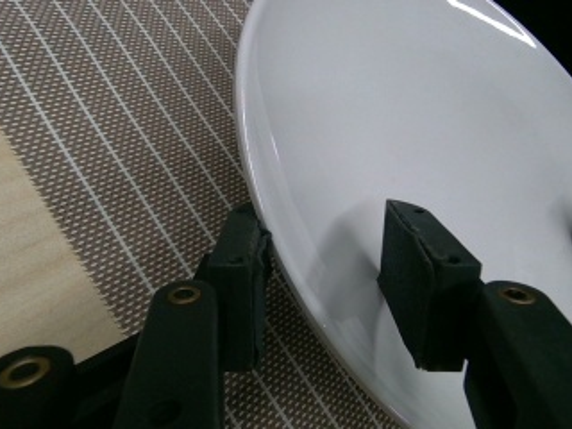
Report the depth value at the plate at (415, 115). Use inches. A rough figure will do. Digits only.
6
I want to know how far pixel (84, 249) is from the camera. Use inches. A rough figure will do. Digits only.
5
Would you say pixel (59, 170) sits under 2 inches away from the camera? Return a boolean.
false
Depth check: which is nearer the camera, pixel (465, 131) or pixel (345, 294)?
pixel (345, 294)
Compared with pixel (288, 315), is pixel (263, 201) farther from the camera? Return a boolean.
false
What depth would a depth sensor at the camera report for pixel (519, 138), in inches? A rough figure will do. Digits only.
7
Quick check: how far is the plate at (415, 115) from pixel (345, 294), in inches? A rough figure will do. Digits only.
4
